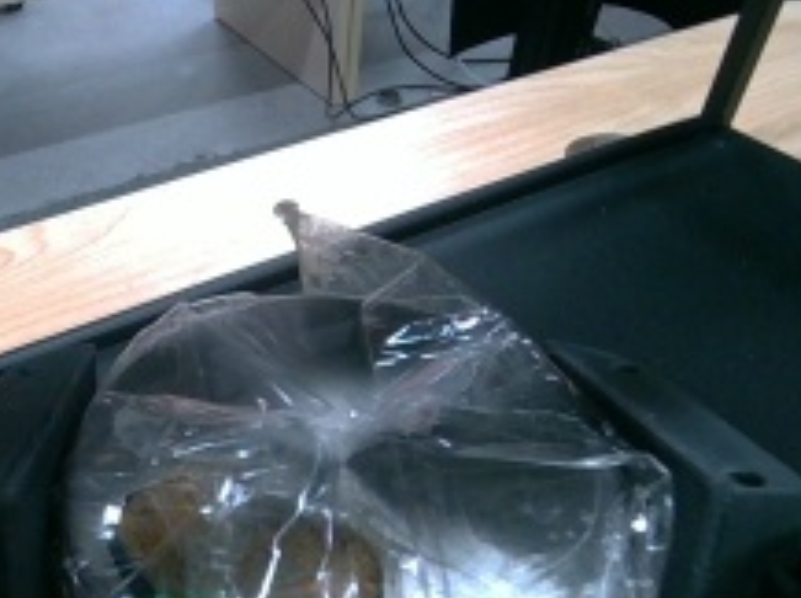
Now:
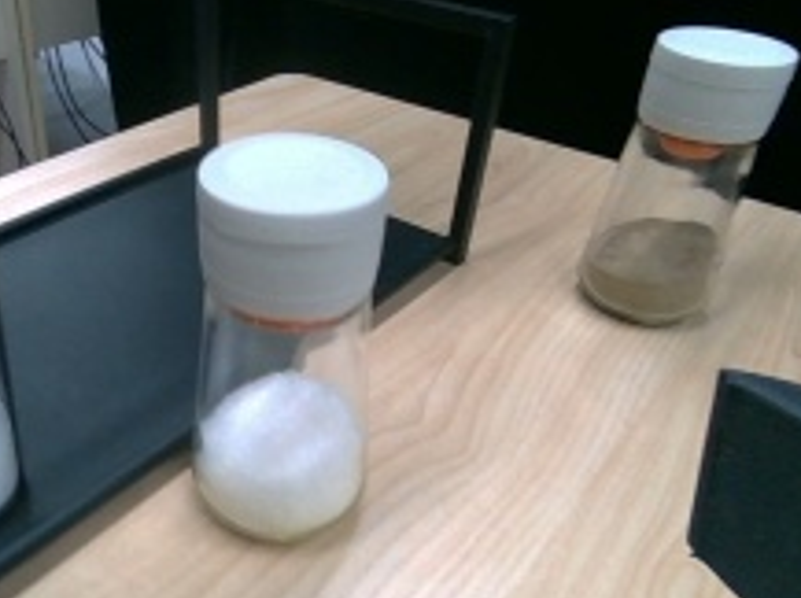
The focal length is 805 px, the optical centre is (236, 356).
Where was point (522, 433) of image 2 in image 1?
out of view
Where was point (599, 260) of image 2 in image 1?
out of view
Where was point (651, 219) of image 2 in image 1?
out of view
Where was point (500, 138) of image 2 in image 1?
out of view
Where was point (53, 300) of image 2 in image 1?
hidden
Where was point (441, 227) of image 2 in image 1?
out of view
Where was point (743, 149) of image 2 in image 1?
out of view
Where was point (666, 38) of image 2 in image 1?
out of view
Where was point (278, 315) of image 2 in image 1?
out of view
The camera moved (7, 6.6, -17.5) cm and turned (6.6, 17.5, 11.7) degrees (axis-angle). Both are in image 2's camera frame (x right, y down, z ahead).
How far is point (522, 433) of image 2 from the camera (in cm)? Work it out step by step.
Match in image 1: out of view, so can't triangulate
Estimated depth: about 34.5 cm
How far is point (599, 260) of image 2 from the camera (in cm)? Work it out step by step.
Match in image 1: out of view, so can't triangulate
Estimated depth: about 40.6 cm
